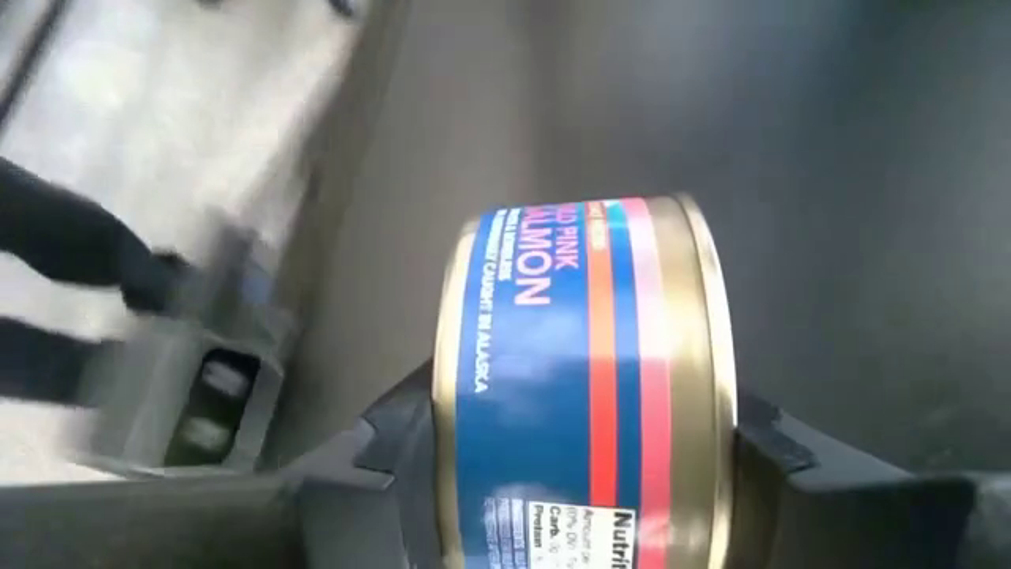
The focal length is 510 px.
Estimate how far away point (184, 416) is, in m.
0.160
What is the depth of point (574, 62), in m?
0.230
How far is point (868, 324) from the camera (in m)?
0.183
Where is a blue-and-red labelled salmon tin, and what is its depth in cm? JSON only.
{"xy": [585, 380], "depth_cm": 7.7}
